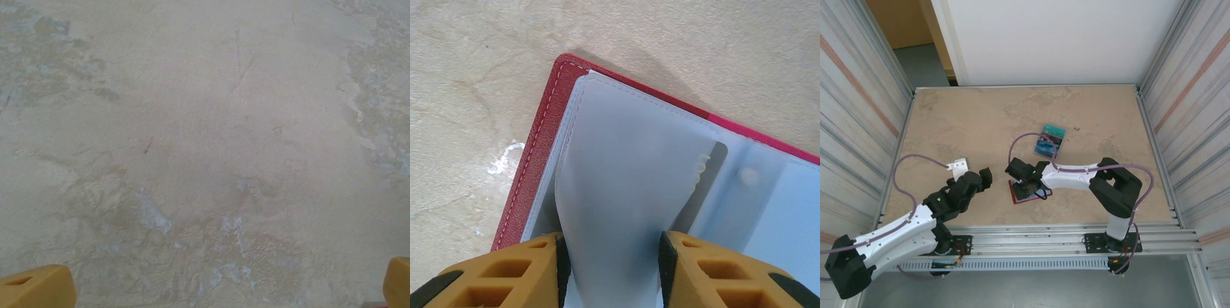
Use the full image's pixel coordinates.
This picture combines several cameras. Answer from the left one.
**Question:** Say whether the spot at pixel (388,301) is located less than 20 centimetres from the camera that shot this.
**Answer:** yes

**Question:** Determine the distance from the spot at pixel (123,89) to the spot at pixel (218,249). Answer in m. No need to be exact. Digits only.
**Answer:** 0.14

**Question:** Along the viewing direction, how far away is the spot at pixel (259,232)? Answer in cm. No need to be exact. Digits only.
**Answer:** 21

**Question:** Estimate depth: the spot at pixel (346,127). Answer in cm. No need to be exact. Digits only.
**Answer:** 28

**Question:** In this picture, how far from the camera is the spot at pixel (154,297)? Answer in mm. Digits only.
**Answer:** 183

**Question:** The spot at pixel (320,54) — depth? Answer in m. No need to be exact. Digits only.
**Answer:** 0.32

